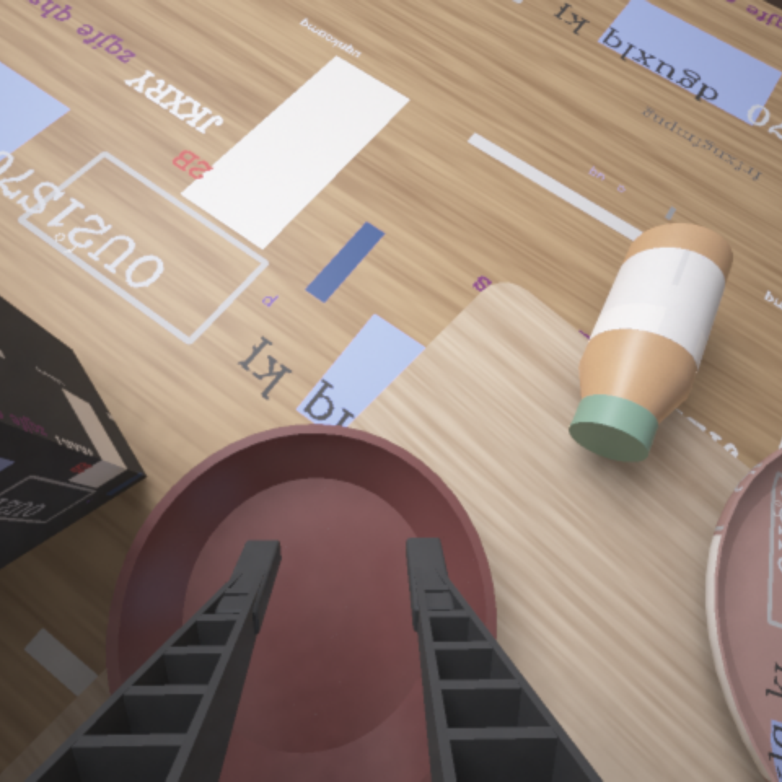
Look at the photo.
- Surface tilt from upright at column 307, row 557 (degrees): 90
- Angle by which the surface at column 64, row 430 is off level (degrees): 90
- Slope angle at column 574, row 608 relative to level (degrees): 0
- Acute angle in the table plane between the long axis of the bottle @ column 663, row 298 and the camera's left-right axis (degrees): 61
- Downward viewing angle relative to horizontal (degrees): 70
